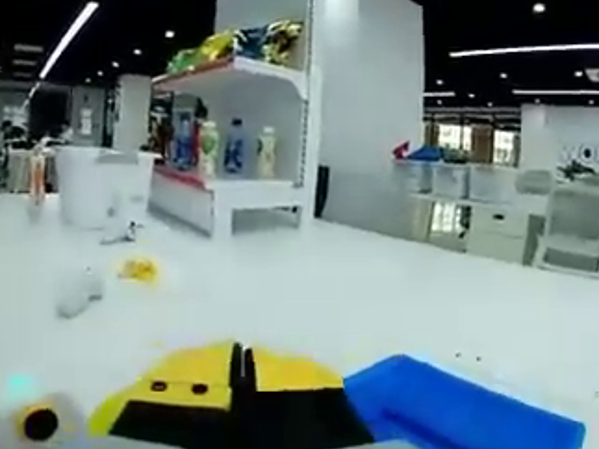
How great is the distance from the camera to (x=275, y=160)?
4.459 feet

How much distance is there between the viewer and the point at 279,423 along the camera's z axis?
0.261 ft

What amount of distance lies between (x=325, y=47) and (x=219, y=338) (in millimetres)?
2956

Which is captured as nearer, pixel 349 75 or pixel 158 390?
pixel 158 390

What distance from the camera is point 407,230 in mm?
2884

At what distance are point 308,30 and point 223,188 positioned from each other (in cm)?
62.4

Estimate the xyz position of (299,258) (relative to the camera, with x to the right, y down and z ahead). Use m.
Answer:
(0.001, 0.087, 0.993)

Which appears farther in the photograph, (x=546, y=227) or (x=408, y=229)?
(x=408, y=229)

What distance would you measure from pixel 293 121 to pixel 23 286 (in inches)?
39.09

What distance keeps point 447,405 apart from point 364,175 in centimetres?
271.6

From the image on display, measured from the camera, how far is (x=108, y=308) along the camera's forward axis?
0.58 meters

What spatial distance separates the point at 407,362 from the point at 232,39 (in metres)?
1.10

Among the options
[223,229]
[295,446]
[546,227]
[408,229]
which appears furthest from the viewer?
[408,229]

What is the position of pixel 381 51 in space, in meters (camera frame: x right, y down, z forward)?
(0.733, -1.438, 3.047)

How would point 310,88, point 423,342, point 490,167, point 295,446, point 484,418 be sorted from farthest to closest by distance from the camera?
1. point 490,167
2. point 310,88
3. point 423,342
4. point 484,418
5. point 295,446

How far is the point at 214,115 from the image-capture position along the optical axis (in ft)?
5.00

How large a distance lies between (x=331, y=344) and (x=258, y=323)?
0.12 meters

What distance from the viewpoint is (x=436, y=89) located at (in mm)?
5924

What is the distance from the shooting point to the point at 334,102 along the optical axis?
3000 mm

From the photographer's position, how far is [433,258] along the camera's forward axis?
1054 mm

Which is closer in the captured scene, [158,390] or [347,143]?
[158,390]

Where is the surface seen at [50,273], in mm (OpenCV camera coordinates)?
(-489, 119, 669)

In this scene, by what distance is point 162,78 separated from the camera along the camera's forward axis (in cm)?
142.9
